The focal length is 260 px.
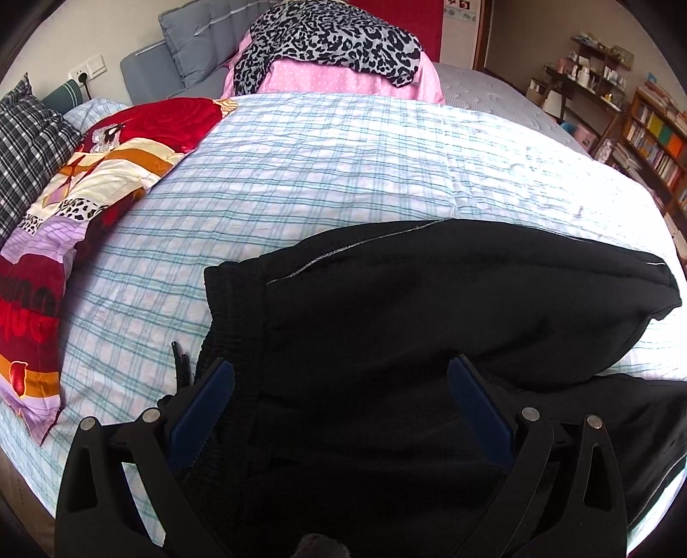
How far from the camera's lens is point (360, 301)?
0.189m

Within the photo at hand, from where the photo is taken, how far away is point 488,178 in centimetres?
34.6

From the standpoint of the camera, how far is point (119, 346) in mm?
189

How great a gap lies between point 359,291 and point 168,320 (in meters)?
0.177

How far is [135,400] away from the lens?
0.165 m

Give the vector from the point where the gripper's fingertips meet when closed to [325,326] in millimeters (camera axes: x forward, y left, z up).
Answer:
(48, 10, 5)

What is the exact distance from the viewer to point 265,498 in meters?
0.116

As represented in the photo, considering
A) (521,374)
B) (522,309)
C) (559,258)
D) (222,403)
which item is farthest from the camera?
(559,258)

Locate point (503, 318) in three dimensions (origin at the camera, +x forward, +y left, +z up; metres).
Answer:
(0.189, -0.137, -0.030)

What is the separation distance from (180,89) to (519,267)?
4.212 ft

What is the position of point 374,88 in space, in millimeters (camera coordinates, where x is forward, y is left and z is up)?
(683, -110, 633)

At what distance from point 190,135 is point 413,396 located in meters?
0.500

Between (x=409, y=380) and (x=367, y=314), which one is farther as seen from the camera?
(x=367, y=314)

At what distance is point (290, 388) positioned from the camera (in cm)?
15.8

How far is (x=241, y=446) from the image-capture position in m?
0.136

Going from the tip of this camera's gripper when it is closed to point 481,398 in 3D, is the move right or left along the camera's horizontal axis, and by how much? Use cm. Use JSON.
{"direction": "right", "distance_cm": 4.9}

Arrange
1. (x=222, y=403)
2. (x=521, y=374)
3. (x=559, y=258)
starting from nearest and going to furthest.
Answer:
1. (x=222, y=403)
2. (x=521, y=374)
3. (x=559, y=258)

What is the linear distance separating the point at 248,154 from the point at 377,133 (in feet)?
0.709

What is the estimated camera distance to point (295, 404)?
152 mm

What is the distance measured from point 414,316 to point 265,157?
0.317m

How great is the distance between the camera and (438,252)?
22.0 centimetres

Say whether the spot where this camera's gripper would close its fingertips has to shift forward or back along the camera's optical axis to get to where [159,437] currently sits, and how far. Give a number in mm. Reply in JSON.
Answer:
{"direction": "back", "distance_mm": 77}

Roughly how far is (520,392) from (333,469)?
0.148 m

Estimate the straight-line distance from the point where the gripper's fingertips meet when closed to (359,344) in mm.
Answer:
44

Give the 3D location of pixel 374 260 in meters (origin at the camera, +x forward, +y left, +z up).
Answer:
(0.212, -0.027, 0.018)

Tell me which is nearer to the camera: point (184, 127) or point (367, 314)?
point (367, 314)

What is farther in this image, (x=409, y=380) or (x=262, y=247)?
(x=262, y=247)
